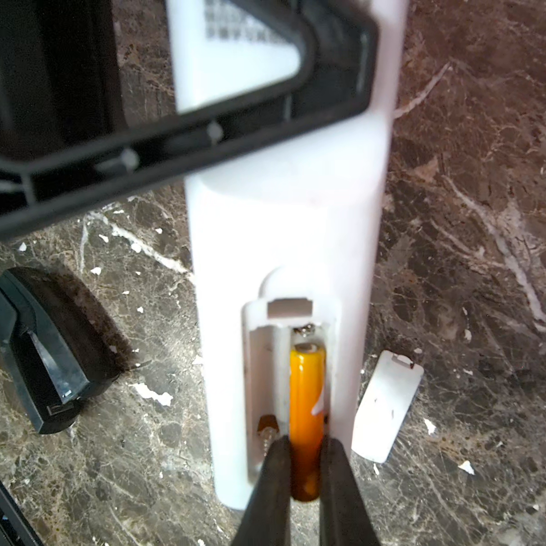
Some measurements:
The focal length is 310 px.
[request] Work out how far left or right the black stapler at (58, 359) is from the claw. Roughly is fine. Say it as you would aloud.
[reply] left: one hundred fifty-three millimetres
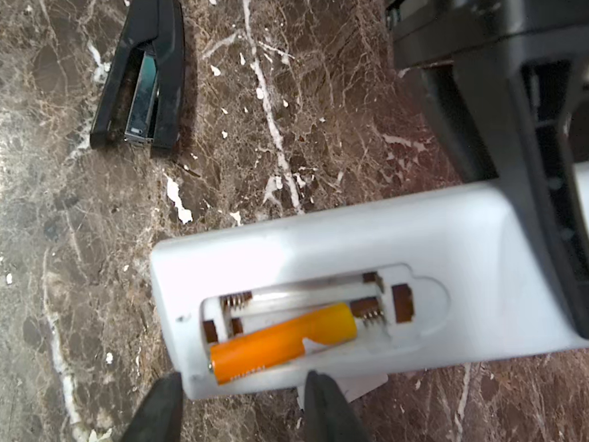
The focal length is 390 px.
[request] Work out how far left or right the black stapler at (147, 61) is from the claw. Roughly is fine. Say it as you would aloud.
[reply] left: fifty-six millimetres
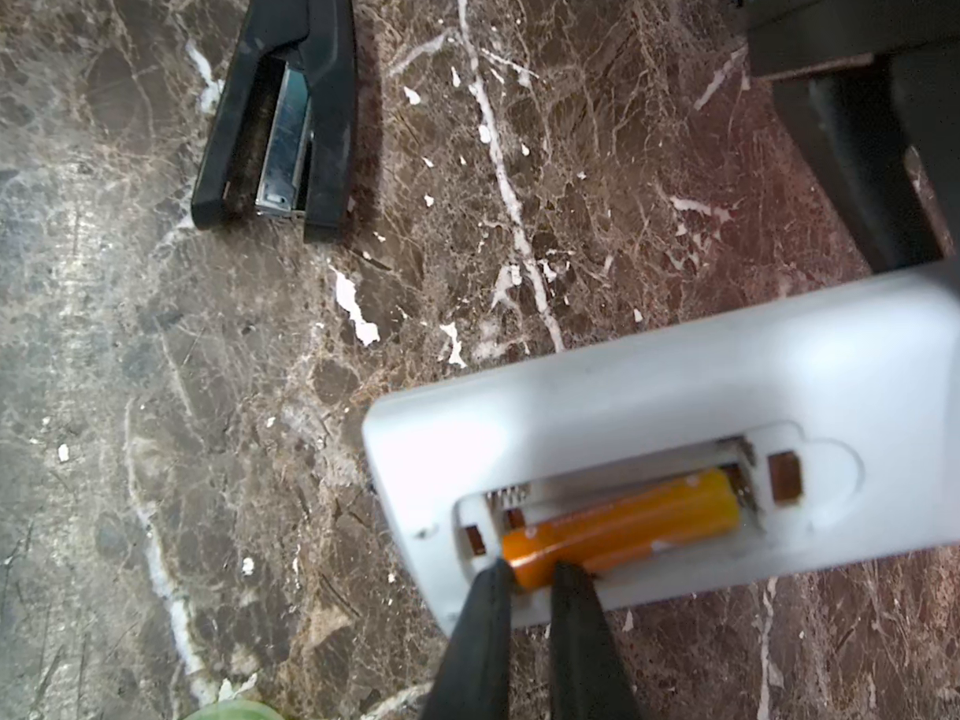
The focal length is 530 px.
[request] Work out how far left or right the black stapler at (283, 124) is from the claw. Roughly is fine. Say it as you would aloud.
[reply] left: eighty-eight millimetres
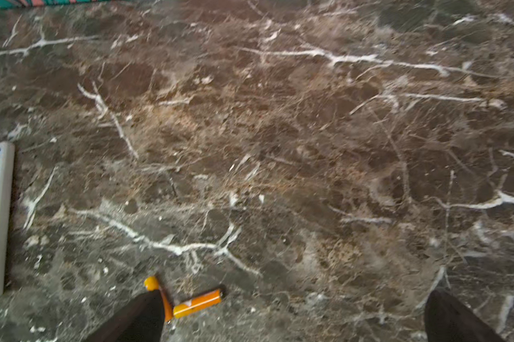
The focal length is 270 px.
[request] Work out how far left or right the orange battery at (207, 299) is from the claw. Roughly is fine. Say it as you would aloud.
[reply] left: seventy-three millimetres
